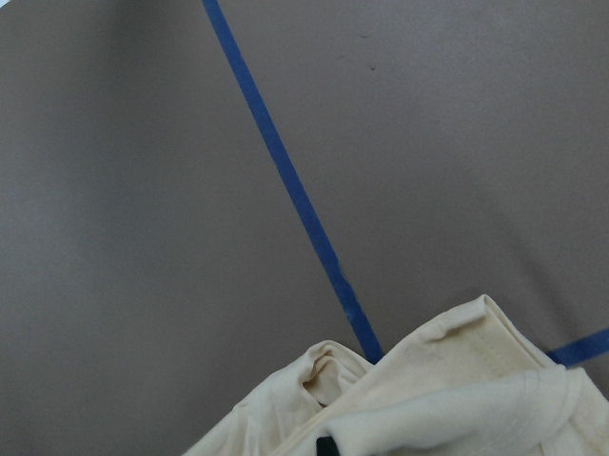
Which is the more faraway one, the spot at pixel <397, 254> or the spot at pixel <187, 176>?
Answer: The spot at pixel <187, 176> is more distant.
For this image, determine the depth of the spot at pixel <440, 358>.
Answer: It's about 23.2 centimetres away.
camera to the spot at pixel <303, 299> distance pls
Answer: Around 26.2 centimetres.
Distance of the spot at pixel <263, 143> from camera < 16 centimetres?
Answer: No.
